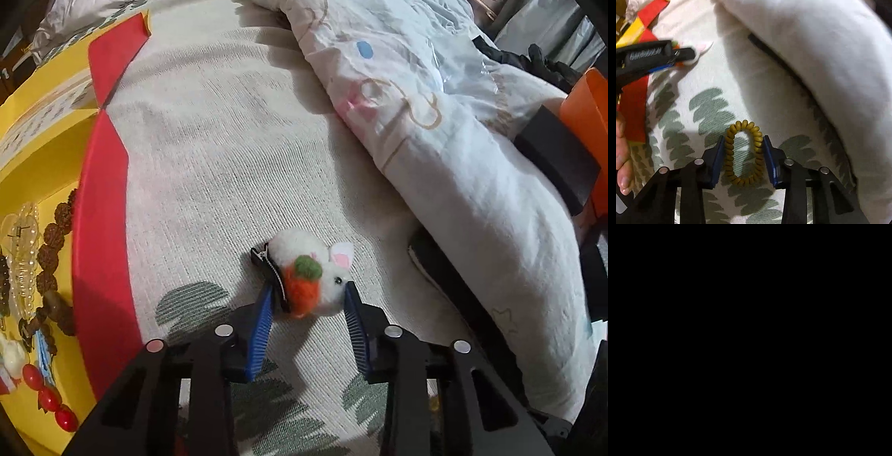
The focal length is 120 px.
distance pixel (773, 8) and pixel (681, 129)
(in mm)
163 millimeters.
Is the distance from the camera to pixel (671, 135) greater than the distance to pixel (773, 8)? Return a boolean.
True
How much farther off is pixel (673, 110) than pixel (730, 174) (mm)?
24 millimeters.
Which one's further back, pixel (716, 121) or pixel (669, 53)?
Pixel (716, 121).
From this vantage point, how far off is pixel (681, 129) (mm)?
136 millimeters.
